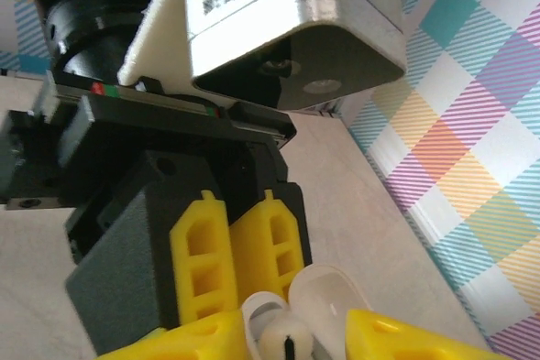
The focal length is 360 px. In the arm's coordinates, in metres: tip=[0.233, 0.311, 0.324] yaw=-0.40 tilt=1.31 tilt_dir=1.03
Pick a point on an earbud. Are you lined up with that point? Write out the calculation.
Earbud: at (286, 343)
Where the gripper would land, going straight down: (284, 338)
Offset right in the picture ≈ 0.000 m
Offset up in the picture ≈ -0.001 m
Picture right, in the arm's axes = (cos(yaw), sin(yaw)) = (cos(-0.40), sin(-0.40)) = (0.921, -0.389)
Picture up, in the arm's axes = (-sin(yaw), cos(yaw)) = (0.389, 0.921)
Move = offset right × picture right + offset up × picture up = 0.000 × (0.921, -0.389) + (-0.001) × (0.389, 0.921) = (0.000, -0.001) m
New position = tip + move = (0.233, 0.311) + (0.000, -0.001) = (0.233, 0.310) m
Distance to move = √(0.000² + (-0.001)²) = 0.001 m
Lined up (within 0.02 m)? 0.001 < 0.02, so yes
